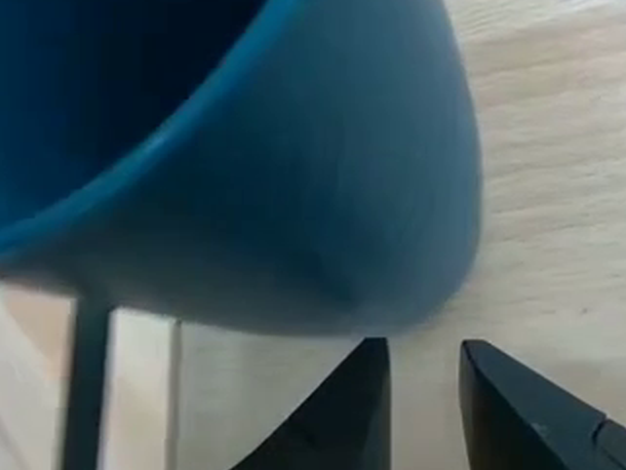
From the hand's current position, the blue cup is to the left.
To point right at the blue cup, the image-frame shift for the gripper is up.
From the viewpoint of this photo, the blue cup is 5.3 cm away.
